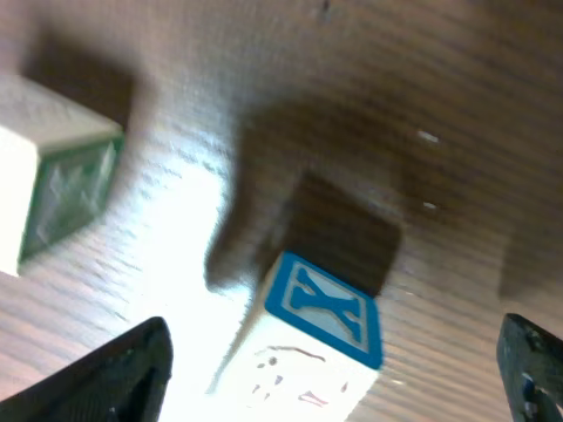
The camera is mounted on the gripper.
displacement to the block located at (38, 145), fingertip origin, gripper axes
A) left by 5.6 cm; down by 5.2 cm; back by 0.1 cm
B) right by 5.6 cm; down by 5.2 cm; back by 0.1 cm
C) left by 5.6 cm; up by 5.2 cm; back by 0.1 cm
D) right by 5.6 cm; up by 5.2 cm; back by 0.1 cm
C) left by 5.6 cm; up by 5.2 cm; back by 0.1 cm
